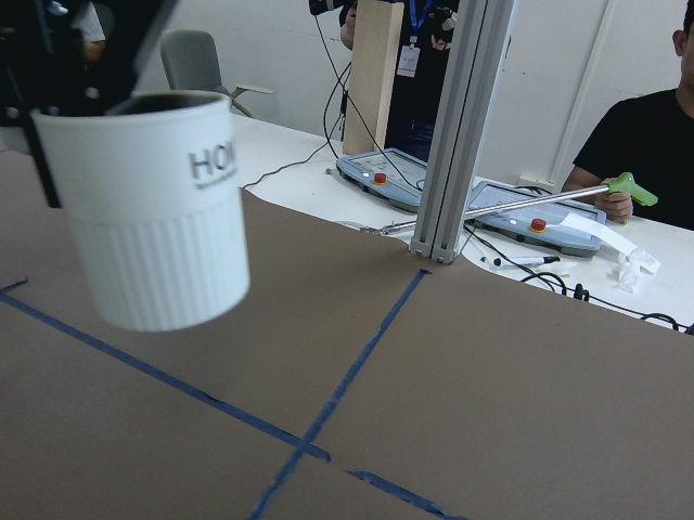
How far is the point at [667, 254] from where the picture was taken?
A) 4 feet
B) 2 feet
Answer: A)
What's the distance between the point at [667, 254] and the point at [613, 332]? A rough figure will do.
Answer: 2 feet
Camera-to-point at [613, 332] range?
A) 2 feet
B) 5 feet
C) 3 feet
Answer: A)
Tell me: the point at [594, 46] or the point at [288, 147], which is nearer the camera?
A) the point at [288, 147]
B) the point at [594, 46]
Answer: A)
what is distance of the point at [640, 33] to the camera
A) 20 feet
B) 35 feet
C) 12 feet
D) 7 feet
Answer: D)
